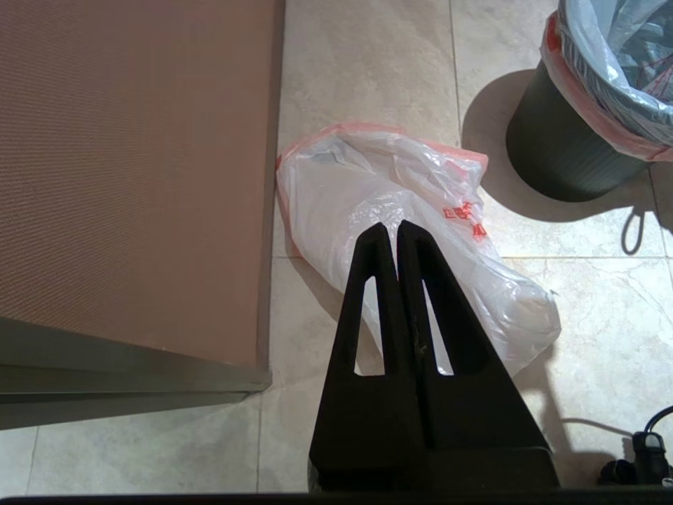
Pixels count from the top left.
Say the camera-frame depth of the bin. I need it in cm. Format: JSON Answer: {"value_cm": 63}
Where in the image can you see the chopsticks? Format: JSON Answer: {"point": null}
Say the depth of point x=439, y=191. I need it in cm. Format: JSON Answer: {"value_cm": 65}
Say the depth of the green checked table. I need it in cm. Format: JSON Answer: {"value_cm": null}
